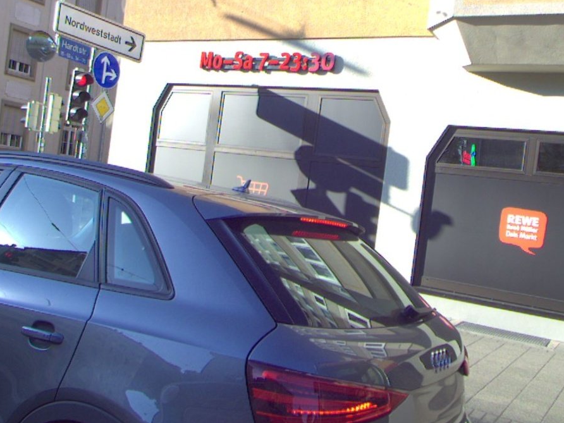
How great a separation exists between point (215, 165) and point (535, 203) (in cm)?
558

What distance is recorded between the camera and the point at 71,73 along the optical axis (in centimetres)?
3160

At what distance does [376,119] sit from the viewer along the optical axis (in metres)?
9.96

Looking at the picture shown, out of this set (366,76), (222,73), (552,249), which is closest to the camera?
(552,249)

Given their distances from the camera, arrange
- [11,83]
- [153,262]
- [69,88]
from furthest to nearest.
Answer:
1. [69,88]
2. [11,83]
3. [153,262]

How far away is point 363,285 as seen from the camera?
8.48 feet

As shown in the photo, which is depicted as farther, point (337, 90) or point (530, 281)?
point (337, 90)

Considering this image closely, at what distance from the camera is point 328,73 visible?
1036 centimetres

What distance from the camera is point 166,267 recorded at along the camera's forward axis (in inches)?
133

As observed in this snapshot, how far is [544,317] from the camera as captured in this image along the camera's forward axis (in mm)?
8541

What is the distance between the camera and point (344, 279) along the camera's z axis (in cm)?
249

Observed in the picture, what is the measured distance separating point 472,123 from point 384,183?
159 centimetres

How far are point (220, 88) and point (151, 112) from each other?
1687 millimetres

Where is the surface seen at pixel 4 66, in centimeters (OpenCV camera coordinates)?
(-1254, -629, 2830)

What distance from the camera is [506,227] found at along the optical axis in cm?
891

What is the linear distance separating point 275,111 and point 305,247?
8667mm

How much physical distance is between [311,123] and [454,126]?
8.02 ft

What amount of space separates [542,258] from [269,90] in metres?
5.24

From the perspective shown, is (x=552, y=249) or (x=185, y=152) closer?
(x=552, y=249)

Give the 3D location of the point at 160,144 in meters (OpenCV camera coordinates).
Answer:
(-2.39, -1.26, 12.25)

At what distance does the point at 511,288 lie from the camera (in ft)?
29.0

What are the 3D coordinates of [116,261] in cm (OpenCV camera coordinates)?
(-95, 28, 363)

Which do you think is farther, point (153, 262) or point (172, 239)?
point (153, 262)
